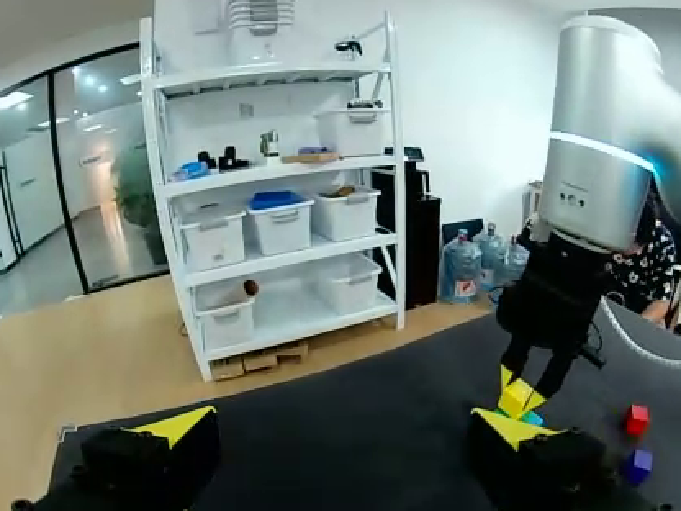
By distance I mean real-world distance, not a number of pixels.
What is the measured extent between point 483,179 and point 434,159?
0.469 meters

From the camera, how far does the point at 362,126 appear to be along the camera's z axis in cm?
150.0

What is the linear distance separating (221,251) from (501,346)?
1216 millimetres

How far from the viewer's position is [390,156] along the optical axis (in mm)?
1617

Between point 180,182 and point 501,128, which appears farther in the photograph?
point 501,128

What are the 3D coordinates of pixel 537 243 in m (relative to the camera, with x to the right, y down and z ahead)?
(0.180, -0.015, 0.279)

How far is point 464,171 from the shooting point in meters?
2.294

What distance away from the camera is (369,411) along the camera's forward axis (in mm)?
443

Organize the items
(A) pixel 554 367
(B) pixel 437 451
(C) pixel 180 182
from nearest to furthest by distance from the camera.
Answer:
(A) pixel 554 367, (B) pixel 437 451, (C) pixel 180 182

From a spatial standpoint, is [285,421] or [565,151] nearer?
[565,151]

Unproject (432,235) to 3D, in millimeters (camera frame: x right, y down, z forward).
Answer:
(550, -127, 2006)

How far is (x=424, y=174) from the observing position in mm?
2024

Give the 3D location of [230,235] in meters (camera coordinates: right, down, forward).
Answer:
(-0.476, -0.094, 1.438)

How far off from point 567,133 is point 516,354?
229 millimetres

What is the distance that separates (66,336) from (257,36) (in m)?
2.328

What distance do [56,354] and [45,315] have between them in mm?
859

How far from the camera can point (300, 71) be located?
1372 millimetres

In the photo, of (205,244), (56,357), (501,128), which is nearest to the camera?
(205,244)

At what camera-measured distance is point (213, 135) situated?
169.1 cm

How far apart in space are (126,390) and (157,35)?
1885 millimetres

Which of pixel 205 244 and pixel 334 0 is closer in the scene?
pixel 205 244

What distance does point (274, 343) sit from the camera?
1.634 metres

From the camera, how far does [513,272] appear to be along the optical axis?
1.903 meters
